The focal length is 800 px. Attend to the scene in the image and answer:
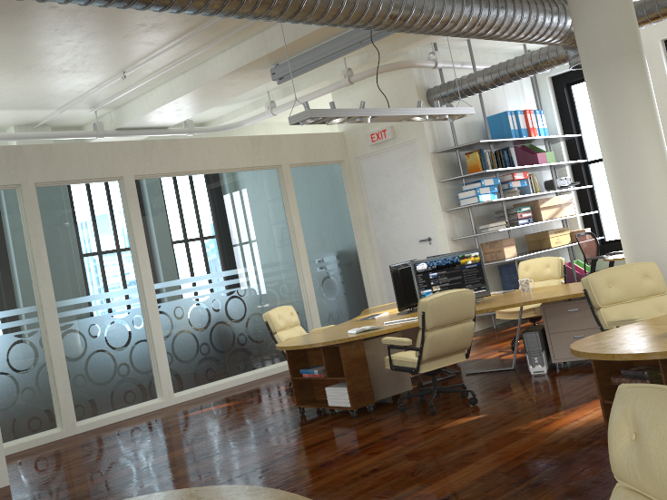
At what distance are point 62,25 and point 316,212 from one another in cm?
569

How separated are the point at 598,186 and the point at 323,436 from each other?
15.0 metres

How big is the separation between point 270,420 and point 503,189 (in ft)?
21.4

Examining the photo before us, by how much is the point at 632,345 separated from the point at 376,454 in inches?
87.8

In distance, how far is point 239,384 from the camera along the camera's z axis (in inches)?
437

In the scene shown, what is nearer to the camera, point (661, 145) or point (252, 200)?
point (661, 145)

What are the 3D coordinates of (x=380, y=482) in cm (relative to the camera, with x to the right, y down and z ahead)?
(29, 150, 538)

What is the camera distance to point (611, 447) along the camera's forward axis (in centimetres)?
231

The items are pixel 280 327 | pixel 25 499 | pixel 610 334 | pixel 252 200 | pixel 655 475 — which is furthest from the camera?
pixel 252 200

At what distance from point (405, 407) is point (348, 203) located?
639 cm

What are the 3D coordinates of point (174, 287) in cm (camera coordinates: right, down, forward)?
(-212, 50, 1063)

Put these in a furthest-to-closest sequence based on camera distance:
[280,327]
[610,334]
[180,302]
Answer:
[180,302], [280,327], [610,334]

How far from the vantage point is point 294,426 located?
7647 millimetres

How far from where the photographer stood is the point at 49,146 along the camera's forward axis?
9.43m

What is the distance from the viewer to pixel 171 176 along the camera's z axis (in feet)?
35.5

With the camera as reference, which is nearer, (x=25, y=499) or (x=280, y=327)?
(x=25, y=499)

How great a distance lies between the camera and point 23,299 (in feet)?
29.4

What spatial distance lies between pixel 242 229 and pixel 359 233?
2482 mm

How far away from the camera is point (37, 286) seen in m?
9.08

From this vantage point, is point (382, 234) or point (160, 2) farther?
point (382, 234)

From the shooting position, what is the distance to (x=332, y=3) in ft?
20.5

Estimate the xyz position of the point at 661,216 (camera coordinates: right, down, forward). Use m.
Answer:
(2.82, -0.30, 7.65)

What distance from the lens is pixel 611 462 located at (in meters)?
2.33
